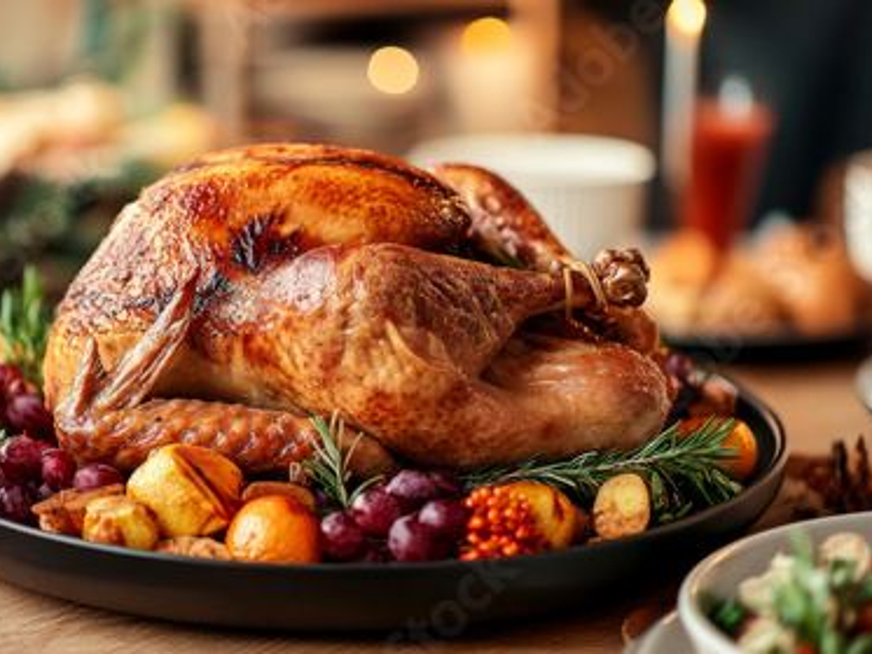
Input: Distance of the bunch of grapes at <31, 477> from the lens? Answer in a sentence.
Output: The estimated depth of the bunch of grapes at <31, 477> from the camera is 93.1 centimetres.
Input: depth of the roasted turkey at <349, 323>
Answer in a sentence.
Output: In this image, the depth of the roasted turkey at <349, 323> is roughly 91.7 centimetres.
Input: From the camera, how far is the green sprig garnish at <651, 461>? Answer in a sentence.
Output: The camera sees the green sprig garnish at <651, 461> at a depth of 91.5 centimetres.
Input: how far away is the white bowl at <562, 181> from the camera in this shot
Answer in a sentence.
Output: The white bowl at <562, 181> sits 146.9 centimetres from the camera.
Input: Does the gap between the lens and the black serving platter at <342, 582> exceed 50 centimetres?
Output: Yes.
Input: Please report the distance between the lens and the spot at pixel <412, 386>. Answer in a sentence.
Output: In this image, the depth of the spot at pixel <412, 386> is roughly 91.0 centimetres.
Input: So is the spot at pixel <134, 547> further from the camera than 210 centimetres, would you say?
Output: No.
Input: How far is it from the roasted turkey at <349, 323> over to the spot at pixel <220, 234>? Answer in a sentence.
Output: The distance separating the roasted turkey at <349, 323> and the spot at pixel <220, 234> is roughly 9.6 centimetres.
